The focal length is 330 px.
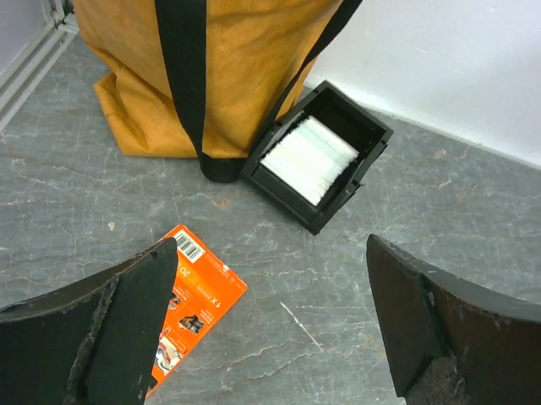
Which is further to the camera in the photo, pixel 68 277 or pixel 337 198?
pixel 337 198

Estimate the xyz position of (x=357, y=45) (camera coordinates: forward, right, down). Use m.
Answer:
(0.522, 0.131, -0.252)

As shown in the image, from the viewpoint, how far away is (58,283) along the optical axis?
0.309 m

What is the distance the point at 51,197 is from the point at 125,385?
0.318m

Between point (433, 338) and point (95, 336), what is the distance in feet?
0.284

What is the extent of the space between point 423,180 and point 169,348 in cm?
44.6

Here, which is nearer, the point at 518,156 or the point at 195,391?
the point at 195,391

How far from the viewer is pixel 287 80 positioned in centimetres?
37.2

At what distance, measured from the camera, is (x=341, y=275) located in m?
0.408

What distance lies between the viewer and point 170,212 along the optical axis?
379 mm

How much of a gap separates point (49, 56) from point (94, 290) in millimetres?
486

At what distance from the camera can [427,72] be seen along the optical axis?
0.545 m

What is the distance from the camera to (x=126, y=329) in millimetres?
98

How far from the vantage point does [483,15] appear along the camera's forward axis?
0.462 meters

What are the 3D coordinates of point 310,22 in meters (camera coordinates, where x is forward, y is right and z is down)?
(0.313, 0.033, -0.173)

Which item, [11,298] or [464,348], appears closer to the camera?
[464,348]

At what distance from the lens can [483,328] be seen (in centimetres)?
6.6

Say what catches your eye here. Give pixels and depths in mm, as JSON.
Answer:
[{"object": "black rectangular plastic tray", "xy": [372, 136], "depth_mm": 460}, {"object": "mustard fabric tote bag", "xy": [246, 59], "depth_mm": 296}, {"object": "orange printed packet", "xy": [199, 295], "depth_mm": 320}, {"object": "credit cards", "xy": [308, 159], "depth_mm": 421}]
